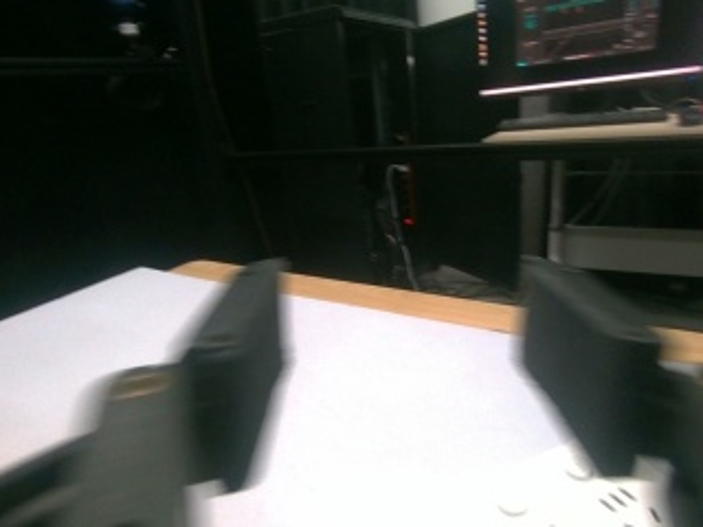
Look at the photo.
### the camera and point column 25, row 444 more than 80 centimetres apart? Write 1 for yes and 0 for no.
0

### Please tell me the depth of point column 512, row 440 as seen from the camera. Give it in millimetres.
312 millimetres

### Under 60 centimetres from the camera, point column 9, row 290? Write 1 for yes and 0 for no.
0

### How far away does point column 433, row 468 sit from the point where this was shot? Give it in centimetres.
29.5 centimetres

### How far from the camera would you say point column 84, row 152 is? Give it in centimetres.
110.9 centimetres

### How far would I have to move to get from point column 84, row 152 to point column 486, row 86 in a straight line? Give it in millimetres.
1208 millimetres

